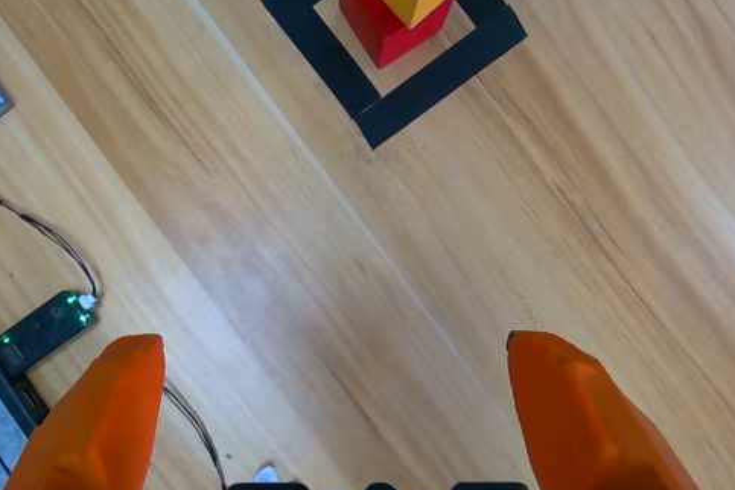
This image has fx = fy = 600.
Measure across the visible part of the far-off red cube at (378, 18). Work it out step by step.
Real span ≈ 5.0 cm
Opposite edges: (340, 6), (431, 36)
Span in pixels = √((431 − 340)² + (36 − 6)²) = 96 px
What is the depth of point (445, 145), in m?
0.322
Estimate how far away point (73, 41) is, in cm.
32.3
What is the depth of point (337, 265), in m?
0.327
